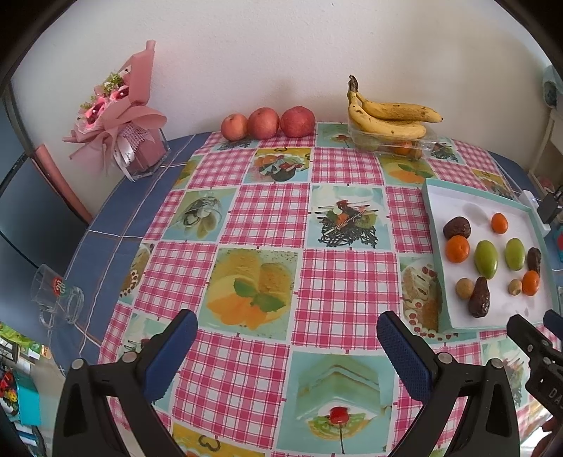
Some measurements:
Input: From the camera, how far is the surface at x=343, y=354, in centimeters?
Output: 20.1 centimetres
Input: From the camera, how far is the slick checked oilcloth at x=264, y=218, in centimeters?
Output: 31.7 centimetres
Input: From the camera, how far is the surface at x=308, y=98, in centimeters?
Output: 42.9 centimetres
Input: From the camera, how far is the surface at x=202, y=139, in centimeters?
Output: 51.5 centimetres
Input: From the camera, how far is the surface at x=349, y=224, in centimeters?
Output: 29.0 centimetres
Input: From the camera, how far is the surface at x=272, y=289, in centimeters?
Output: 25.4 centimetres
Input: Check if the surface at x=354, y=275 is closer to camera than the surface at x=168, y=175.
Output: yes
